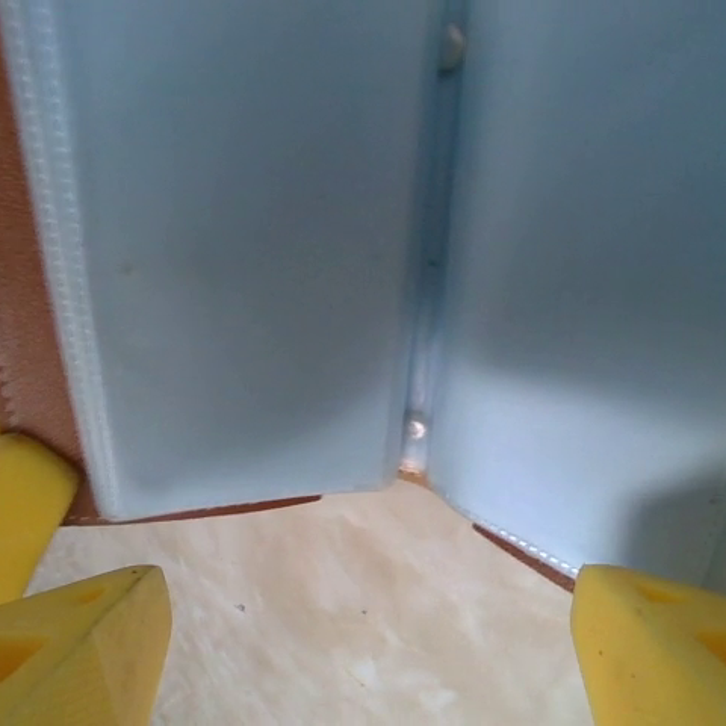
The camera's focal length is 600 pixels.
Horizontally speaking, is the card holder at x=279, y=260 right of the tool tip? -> no
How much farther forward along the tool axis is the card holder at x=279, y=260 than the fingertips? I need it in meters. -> It's 0.026 m.
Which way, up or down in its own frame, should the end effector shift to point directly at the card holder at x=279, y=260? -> It's up in the gripper's frame.
